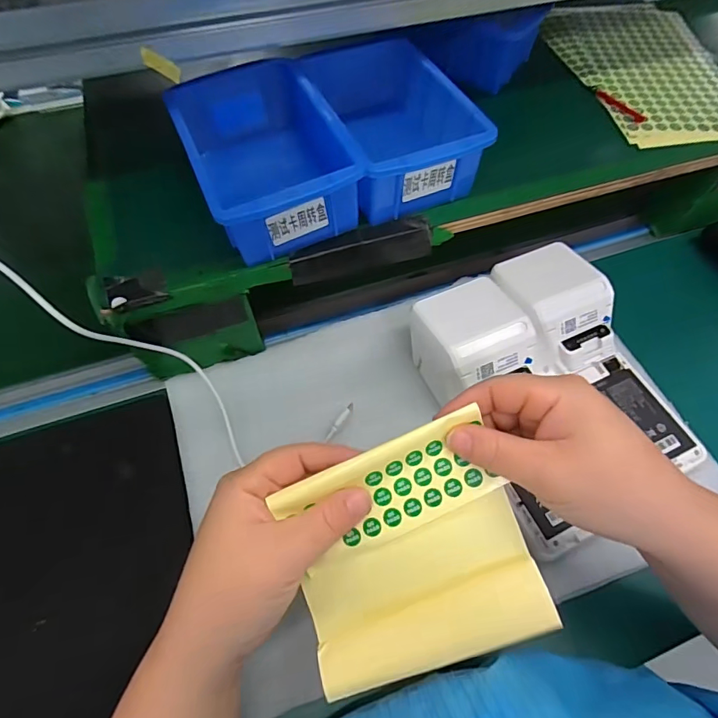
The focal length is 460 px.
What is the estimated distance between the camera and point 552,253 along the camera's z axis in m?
0.38

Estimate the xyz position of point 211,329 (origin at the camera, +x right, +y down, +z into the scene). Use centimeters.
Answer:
(-11.2, -2.2, 34.6)

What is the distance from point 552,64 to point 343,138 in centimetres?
29.5

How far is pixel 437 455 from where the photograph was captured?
0.25m

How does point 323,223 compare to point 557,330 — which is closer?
point 323,223

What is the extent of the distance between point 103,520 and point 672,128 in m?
0.55

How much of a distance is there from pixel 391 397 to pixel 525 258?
16.1 centimetres

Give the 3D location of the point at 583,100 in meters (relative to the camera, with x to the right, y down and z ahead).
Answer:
(0.205, -0.237, 0.417)

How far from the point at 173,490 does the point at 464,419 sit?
0.22 meters

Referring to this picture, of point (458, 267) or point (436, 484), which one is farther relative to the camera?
point (458, 267)

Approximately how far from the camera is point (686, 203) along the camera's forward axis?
1.434 ft

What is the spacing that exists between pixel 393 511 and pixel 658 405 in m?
0.25

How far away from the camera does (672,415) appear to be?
1.164 ft

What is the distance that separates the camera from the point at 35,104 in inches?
22.58

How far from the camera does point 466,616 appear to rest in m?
0.23

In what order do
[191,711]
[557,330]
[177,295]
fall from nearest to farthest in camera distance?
[191,711], [177,295], [557,330]

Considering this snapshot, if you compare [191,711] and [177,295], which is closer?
[191,711]

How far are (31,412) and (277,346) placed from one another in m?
0.20

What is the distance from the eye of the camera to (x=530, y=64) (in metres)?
0.46

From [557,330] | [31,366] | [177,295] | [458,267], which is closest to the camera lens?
[177,295]

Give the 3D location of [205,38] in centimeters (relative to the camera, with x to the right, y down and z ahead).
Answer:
(-14.0, -29.2, 41.6)

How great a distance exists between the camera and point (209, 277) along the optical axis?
0.31 m

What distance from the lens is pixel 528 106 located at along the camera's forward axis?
1.440 feet
